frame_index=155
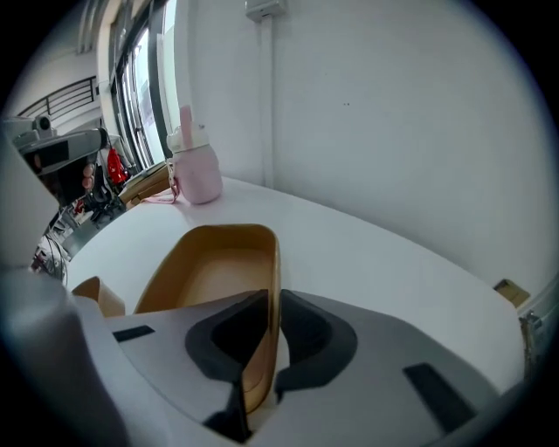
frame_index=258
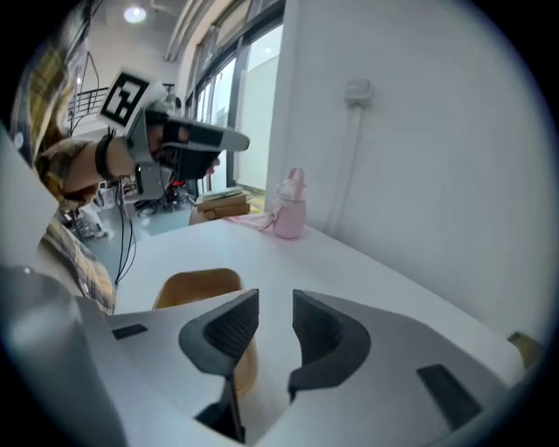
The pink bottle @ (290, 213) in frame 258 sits 37 cm from the camera.
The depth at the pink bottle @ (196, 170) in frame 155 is 23 cm.
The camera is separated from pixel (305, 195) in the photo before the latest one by 35 cm.
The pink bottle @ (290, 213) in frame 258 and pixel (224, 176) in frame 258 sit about 139 cm from each other.
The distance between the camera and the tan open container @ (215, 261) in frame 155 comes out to 16 cm.
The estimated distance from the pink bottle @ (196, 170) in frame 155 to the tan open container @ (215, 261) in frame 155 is 19 cm.
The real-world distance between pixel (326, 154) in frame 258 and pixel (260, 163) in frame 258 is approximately 82 cm.
